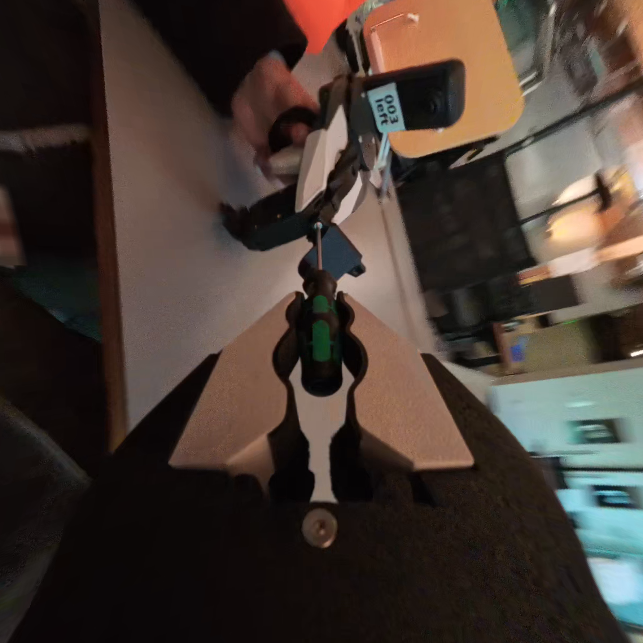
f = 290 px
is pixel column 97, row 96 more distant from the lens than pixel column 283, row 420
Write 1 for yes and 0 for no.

1

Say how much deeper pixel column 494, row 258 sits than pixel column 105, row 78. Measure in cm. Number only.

84.0

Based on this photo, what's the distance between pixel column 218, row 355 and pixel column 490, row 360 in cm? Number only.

283.7

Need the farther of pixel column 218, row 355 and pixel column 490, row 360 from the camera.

pixel column 490, row 360

